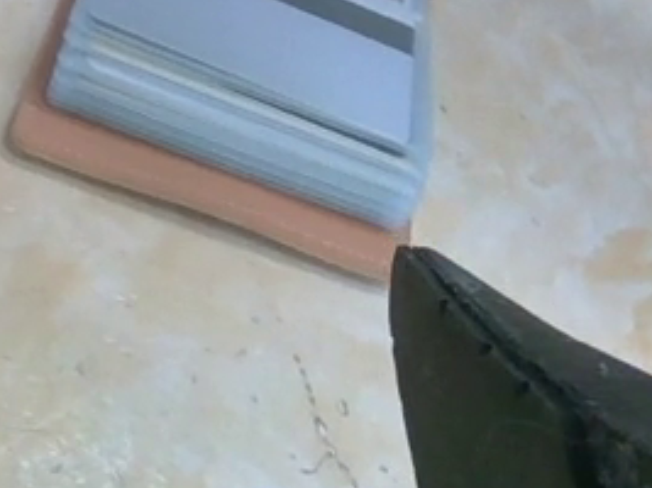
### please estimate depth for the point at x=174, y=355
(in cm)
24.2 cm.

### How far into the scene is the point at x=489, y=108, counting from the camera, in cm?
31.8 cm.

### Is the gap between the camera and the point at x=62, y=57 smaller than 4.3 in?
No.

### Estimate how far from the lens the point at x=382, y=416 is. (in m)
0.258 m.

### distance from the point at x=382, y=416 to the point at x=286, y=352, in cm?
2.7 cm.

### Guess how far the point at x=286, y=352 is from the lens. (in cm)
25.4 cm.

